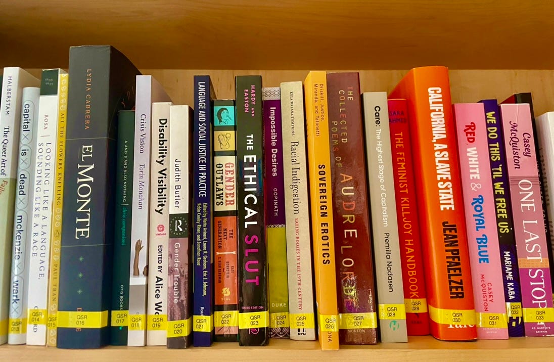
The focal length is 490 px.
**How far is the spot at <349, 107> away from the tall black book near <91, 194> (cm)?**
23.0 cm

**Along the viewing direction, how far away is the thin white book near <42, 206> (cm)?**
41.7 cm

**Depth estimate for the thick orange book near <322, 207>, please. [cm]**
40.6 cm

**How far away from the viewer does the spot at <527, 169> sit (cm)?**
43.1 cm

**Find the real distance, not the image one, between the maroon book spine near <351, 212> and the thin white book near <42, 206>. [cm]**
26.0 cm

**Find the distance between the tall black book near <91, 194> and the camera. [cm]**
41.2 cm

